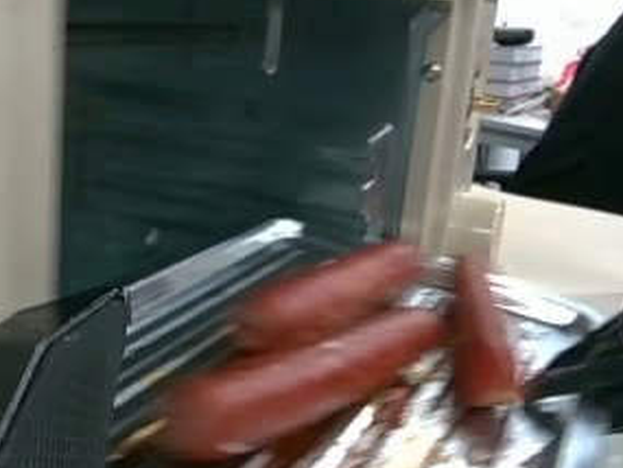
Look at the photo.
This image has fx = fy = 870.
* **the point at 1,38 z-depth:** 10.6 centimeters
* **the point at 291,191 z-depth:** 41.1 centimeters
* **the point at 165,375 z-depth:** 24.8 centimeters
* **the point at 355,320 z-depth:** 27.8 centimeters
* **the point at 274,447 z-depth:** 22.1 centimeters
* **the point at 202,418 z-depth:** 21.0 centimeters
